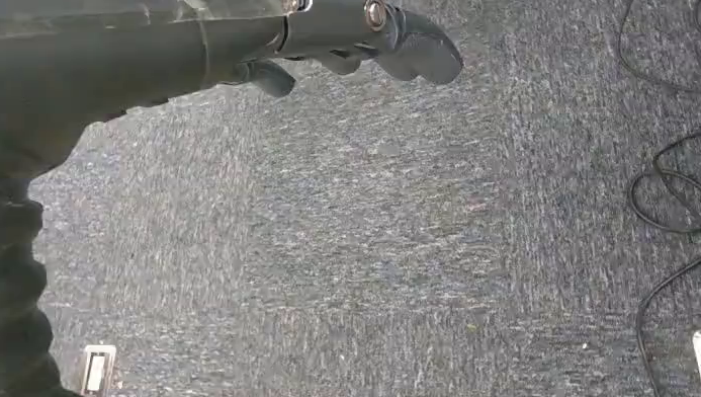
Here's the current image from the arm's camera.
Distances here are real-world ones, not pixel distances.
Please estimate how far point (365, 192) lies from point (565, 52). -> Roughly 36.4 centimetres
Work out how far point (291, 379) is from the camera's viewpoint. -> Roughly 68.8 centimetres
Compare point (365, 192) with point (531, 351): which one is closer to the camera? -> Point (531, 351)
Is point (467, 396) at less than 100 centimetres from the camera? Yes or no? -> Yes
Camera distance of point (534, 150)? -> Roughly 59.6 centimetres
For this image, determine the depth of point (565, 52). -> Roughly 61.6 centimetres
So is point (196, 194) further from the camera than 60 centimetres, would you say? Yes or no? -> Yes
